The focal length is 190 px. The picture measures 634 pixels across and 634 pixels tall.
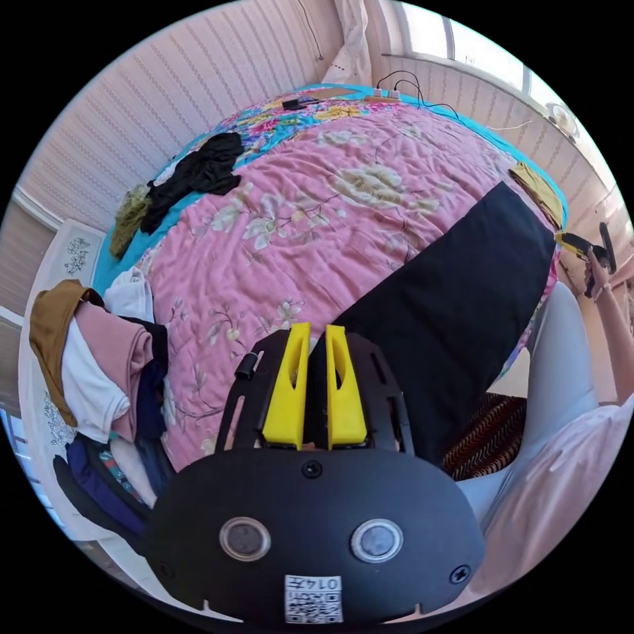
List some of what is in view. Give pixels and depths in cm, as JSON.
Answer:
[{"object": "bed", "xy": [310, 198], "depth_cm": 37.3}, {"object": "black long pants", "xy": [456, 297], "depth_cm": 24.6}]

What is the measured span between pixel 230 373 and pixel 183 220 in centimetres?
52.9

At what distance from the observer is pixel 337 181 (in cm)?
37.1

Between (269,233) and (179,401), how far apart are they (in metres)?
0.420

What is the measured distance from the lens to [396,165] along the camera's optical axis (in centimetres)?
34.9

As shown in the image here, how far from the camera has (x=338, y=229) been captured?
1.134 ft

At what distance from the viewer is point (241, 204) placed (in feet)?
1.328

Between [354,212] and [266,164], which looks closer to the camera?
[354,212]

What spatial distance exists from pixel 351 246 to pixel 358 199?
13.4cm

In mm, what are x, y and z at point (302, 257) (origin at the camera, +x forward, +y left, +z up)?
(340, 31, 126)

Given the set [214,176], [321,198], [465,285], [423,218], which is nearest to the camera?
[465,285]

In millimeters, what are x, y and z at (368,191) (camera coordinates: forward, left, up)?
(352, -112, 300)

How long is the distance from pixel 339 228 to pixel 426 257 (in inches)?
6.98

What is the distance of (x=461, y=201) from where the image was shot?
0.941 feet

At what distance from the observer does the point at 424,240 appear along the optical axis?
0.963 feet

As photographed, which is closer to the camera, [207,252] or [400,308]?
[400,308]

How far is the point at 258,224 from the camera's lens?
15.07 inches

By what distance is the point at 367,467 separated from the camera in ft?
0.152
